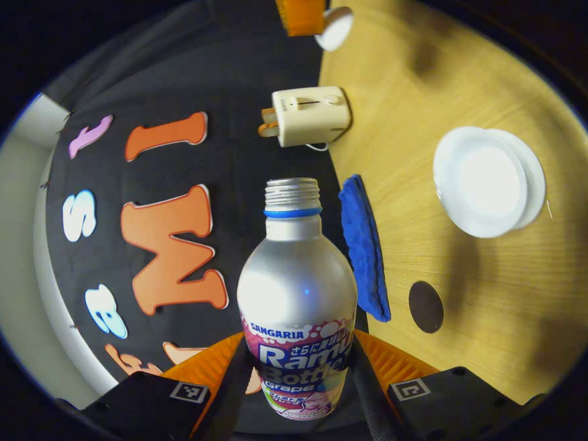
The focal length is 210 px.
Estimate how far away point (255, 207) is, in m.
0.513
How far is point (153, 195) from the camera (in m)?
0.489
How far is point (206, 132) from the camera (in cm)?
49.5
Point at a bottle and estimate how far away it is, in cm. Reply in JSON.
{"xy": [296, 294], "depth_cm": 8.6}
